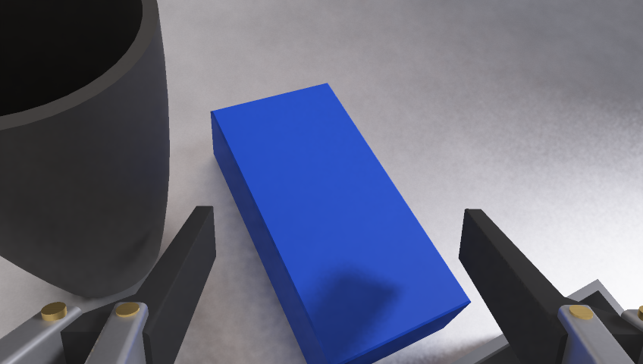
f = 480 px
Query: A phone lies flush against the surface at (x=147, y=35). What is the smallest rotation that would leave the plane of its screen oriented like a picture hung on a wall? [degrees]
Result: 90
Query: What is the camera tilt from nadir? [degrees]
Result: 36
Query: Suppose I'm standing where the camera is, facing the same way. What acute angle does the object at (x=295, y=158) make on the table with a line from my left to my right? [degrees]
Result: 64
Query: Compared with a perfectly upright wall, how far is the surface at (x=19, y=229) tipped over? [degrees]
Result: 5
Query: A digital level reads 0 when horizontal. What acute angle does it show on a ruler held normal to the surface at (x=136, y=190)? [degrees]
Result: 5
